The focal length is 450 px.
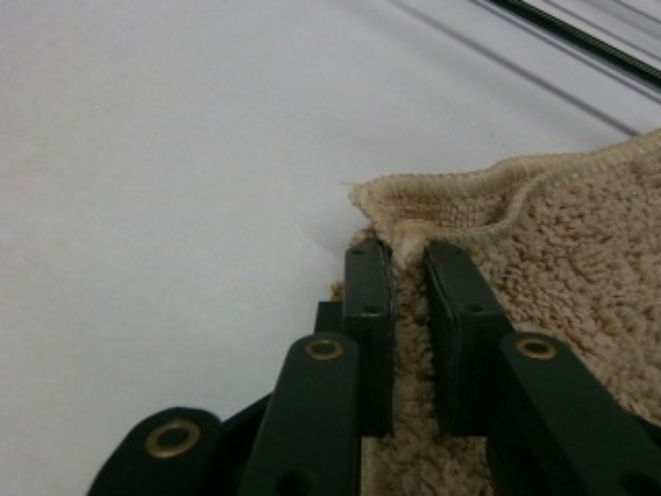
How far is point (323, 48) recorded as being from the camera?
0.156m

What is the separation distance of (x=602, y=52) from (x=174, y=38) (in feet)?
0.498

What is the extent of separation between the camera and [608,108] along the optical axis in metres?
0.144

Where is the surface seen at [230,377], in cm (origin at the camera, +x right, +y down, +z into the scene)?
(-2.4, 3.2, 11.2)

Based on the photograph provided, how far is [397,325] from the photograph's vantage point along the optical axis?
9.3 centimetres

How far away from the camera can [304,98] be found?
0.147 meters

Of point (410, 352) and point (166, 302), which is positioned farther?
point (166, 302)

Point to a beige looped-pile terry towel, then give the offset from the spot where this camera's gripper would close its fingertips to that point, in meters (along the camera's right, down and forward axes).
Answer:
(608,311), offset (0.043, 0.007, -0.019)

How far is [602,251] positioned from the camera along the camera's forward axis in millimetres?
99

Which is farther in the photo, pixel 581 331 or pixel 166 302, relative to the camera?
pixel 166 302

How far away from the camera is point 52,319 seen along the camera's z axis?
119 millimetres

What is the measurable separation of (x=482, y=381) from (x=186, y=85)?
130 mm

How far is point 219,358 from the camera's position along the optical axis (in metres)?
0.114

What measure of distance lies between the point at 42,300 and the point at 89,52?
8.7cm

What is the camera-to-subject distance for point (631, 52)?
15.4cm

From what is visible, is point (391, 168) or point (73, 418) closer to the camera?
point (73, 418)

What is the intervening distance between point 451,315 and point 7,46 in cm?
17.2

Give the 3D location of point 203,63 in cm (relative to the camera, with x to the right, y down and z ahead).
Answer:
(-4.2, -6.2, 15.4)
